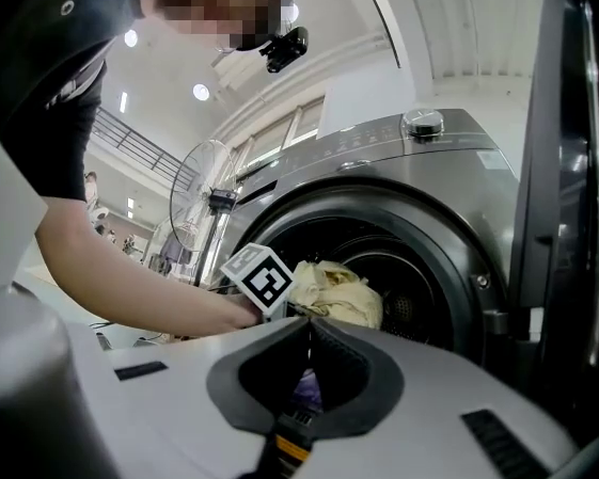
The estimated depth of the spot at (258, 261) from the camera is 0.201 m.
The distance of the spot at (258, 261) from the spot at (315, 180) is about 0.158 m.
Looking at the spot at (315, 180) and the spot at (240, 276), the camera sits closer to the spot at (240, 276).
In this image, the spot at (263, 186) is behind the spot at (261, 255) by roughly 0.164 m.
